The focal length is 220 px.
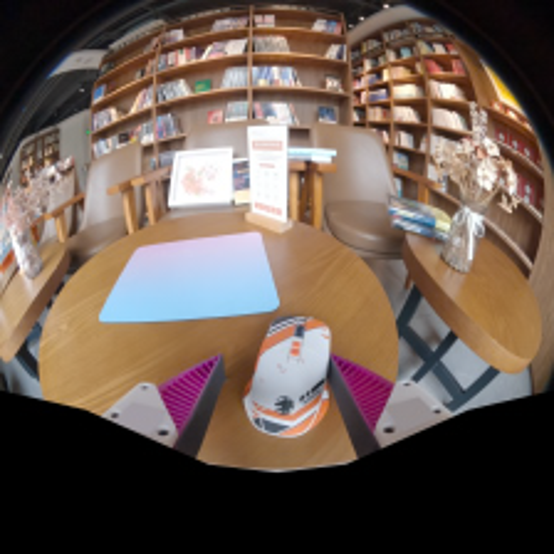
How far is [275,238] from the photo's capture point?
0.405 metres

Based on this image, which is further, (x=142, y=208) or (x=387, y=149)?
(x=387, y=149)

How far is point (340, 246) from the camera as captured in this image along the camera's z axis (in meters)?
0.386

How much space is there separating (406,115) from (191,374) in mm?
2990

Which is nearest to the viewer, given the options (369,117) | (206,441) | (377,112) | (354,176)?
(206,441)

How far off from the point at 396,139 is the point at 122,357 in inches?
126.65

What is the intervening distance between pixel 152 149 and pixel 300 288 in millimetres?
2252

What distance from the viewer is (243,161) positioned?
34.58 inches

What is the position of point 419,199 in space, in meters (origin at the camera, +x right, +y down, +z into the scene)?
(0.704, -0.383, 0.853)

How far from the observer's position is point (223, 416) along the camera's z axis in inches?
6.07

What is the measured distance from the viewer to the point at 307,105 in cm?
155.6

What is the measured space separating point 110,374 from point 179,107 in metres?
2.286

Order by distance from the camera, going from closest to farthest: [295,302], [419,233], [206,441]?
[206,441] → [295,302] → [419,233]

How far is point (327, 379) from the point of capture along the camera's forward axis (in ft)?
0.478

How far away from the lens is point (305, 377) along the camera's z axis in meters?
0.131

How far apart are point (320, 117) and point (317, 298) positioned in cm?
190.5

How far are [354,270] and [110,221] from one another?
3.785ft

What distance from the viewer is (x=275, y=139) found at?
33.7 cm

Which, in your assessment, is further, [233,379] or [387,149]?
[387,149]

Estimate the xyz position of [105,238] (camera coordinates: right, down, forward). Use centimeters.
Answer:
(-70.3, -15.3, 66.0)

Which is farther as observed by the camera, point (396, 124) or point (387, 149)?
point (387, 149)

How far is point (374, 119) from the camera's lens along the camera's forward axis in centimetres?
243.8

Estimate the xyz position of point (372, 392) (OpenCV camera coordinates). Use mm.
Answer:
(51, 62, 95)
